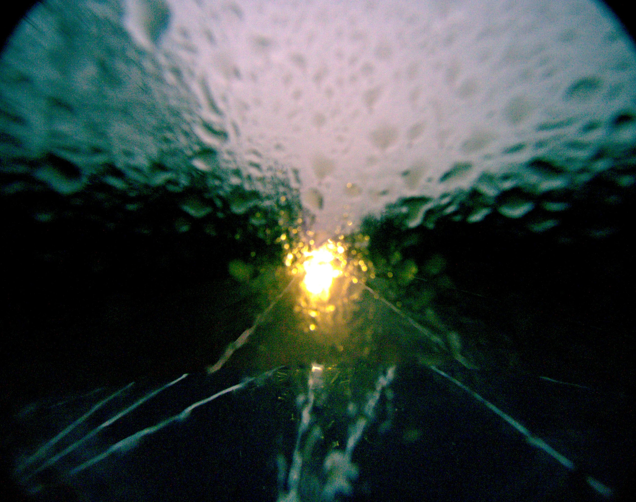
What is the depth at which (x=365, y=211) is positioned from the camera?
6187 cm

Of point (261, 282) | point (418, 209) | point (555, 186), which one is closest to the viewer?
point (261, 282)

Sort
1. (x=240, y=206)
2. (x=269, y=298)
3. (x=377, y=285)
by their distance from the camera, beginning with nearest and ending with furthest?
1. (x=269, y=298)
2. (x=377, y=285)
3. (x=240, y=206)

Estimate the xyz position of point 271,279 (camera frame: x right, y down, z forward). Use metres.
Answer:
(-2.99, 1.64, 14.08)

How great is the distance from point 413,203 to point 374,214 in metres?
24.1

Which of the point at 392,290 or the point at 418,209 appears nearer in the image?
the point at 392,290

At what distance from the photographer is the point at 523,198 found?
60.6ft

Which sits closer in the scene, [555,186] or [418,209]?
[555,186]

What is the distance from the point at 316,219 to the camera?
51047 mm

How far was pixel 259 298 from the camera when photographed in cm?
854

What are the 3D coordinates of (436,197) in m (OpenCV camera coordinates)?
(16.54, -7.85, 31.43)

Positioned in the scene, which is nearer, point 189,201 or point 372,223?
point 189,201

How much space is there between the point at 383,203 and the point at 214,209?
1130 inches

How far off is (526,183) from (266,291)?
2226cm

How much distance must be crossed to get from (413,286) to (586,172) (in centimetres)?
1792

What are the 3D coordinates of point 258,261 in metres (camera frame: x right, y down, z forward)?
(-9.20, 1.21, 33.90)

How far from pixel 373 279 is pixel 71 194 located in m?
14.9

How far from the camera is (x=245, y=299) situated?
827 cm

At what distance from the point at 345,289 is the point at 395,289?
210cm

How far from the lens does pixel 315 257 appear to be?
88.4ft

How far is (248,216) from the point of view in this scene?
32.6 meters

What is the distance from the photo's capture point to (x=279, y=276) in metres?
15.6

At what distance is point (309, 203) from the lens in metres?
48.6
